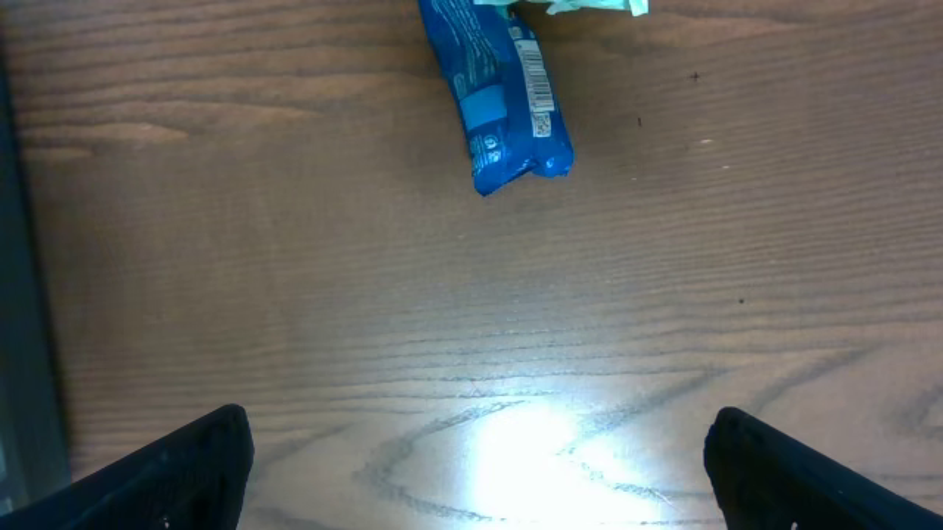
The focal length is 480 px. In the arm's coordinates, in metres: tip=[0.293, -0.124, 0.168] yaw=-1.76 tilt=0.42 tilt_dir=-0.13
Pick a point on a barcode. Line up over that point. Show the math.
Barcode: at (528, 52)
Going straight down, the gripper lands at: (482, 314)
Gap right in the image ≈ 0.022 m
Gap up in the image ≈ 0.134 m
Image right, in the arm's axes = (cos(yaw), sin(yaw)) = (cos(-1.76), sin(-1.76)) = (-0.188, -0.982)
Image up, in the arm's axes = (-sin(yaw), cos(yaw)) = (0.982, -0.188)
Move = gap right × image right + gap up × image up = 0.022 × (-0.188, -0.982) + 0.134 × (0.982, -0.188) = (0.127, -0.047) m
Goal = tip + move = (0.293, -0.124) + (0.127, -0.047) = (0.420, -0.171) m
Length of the move = √(0.127² + (-0.047)²) = 0.135 m
Already lined up (within 0.02 m)? 0.135 ≥ 0.02, so no
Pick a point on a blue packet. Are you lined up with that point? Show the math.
Blue packet: at (482, 41)
Going straight down, the gripper lands at: (482, 314)
Gap right in the image ≈ 0.000 m
Gap up in the image ≈ 0.138 m
Image right, in the arm's axes = (cos(yaw), sin(yaw)) = (cos(-1.76), sin(-1.76)) = (-0.188, -0.982)
Image up, in the arm's axes = (-sin(yaw), cos(yaw)) = (0.982, -0.188)
Move = gap right × image right + gap up × image up = 0.000 × (-0.188, -0.982) + 0.138 × (0.982, -0.188) = (0.136, -0.026) m
Goal = tip + move = (0.293, -0.124) + (0.136, -0.026) = (0.429, -0.150) m
Length of the move = √(0.136² + (-0.026)²) = 0.138 m
Lined up (within 0.02 m)? 0.138 ≥ 0.02, so no
